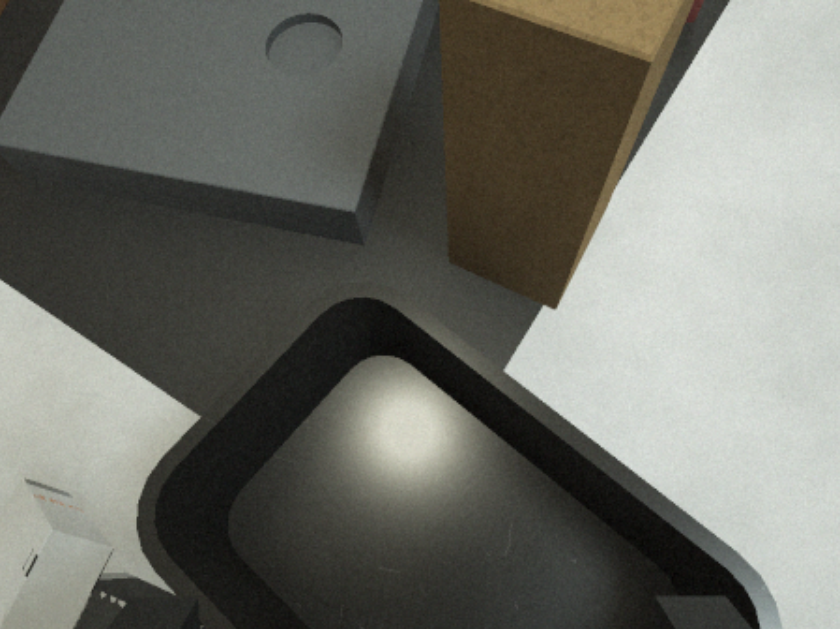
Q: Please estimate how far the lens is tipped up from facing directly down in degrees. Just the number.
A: 22
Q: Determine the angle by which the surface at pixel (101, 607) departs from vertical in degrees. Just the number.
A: 90
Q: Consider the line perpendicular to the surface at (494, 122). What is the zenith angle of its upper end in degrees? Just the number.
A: 90
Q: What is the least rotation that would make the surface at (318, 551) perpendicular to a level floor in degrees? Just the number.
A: 90
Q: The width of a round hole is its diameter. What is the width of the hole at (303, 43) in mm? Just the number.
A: 31
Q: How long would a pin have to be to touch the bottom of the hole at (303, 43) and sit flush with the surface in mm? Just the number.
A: 4
